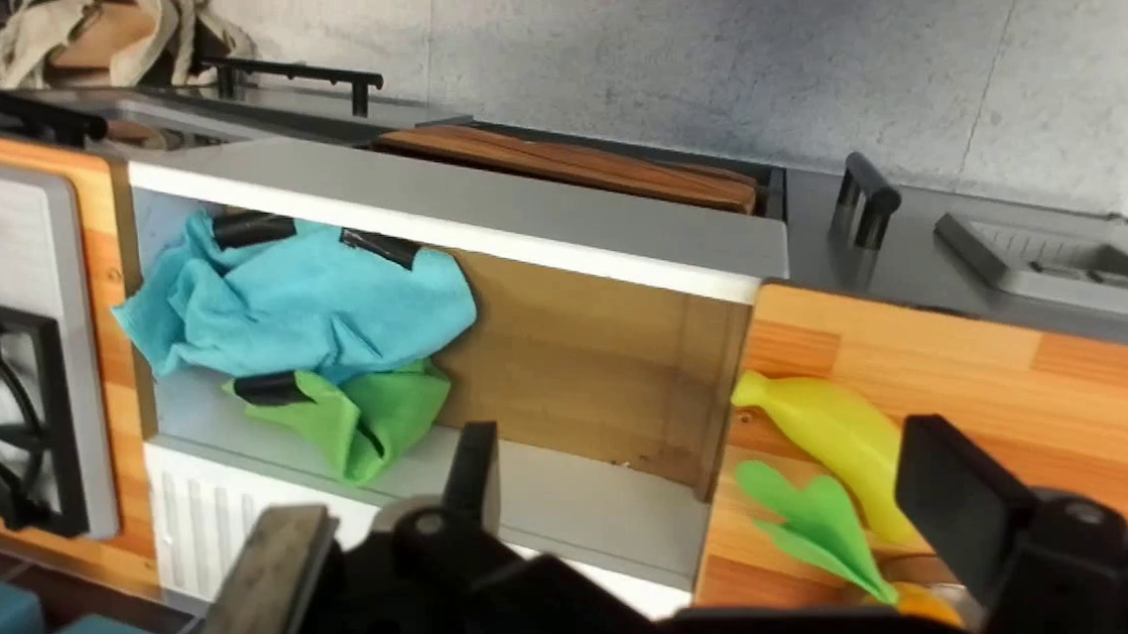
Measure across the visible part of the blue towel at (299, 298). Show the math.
True size ~ 18.4 cm
Edge pixels: (138, 292), (474, 305)
Size in pixels = sqrt((474 - 138)**2 + (305 - 292)**2) = 336 px
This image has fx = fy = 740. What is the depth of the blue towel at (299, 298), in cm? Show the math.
Depth = focal length * true size / size in pixels = 740 * 18.4 / 336 = 40.5 cm
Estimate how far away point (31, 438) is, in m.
0.417
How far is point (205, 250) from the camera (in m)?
0.443
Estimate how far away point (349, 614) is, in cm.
9.9
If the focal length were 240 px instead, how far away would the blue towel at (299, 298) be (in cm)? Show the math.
Depth = focal length * true size / size in pixels = 240 * 18.4 / 336 = 13.1 cm
